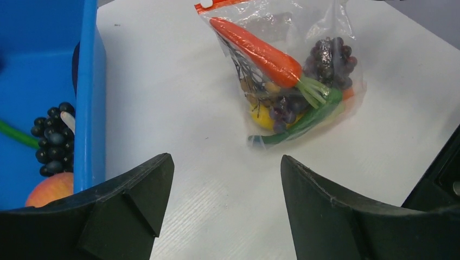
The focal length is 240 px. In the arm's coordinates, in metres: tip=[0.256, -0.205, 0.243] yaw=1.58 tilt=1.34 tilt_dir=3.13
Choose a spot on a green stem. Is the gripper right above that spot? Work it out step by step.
Green stem: pixel (14, 134)
Spot straight below the gripper: (220, 209)
Gap right in the picture ~ -0.325 m
Gap up in the picture ~ 0.102 m
Picture right, in the arm's axes = (cos(yaw), sin(yaw)) = (cos(1.58), sin(1.58)) = (-0.009, 1.000)
Picture up, in the arm's axes = (-sin(yaw), cos(yaw)) = (-1.000, -0.009)
Move = gap right * picture right + gap up * picture up = -0.325 * (-0.009, 1.000) + 0.102 * (-1.000, -0.009) = (-0.099, -0.326) m
Target = tip + move = (0.256, -0.205) + (-0.099, -0.326) = (0.157, -0.531) m
Length of the move = sqrt((-0.099)**2 + (-0.326)**2) = 0.341 m
Lined up (within 0.02 m)? 0.341 >= 0.02, so no
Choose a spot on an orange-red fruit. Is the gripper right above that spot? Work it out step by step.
Orange-red fruit: pixel (55, 189)
Spot straight below the gripper: (220, 209)
Gap right in the picture ~ -0.199 m
Gap up in the picture ~ 0.007 m
Picture right, in the arm's axes = (cos(yaw), sin(yaw)) = (cos(1.58), sin(1.58)) = (-0.009, 1.000)
Picture up, in the arm's axes = (-sin(yaw), cos(yaw)) = (-1.000, -0.009)
Move = gap right * picture right + gap up * picture up = -0.199 * (-0.009, 1.000) + 0.007 * (-1.000, -0.009) = (-0.005, -0.199) m
Target = tip + move = (0.256, -0.205) + (-0.005, -0.199) = (0.251, -0.404) m
Length of the move = sqrt((-0.005)**2 + (-0.199)**2) = 0.199 m
Lined up (within 0.02 m)? 0.199 >= 0.02, so no
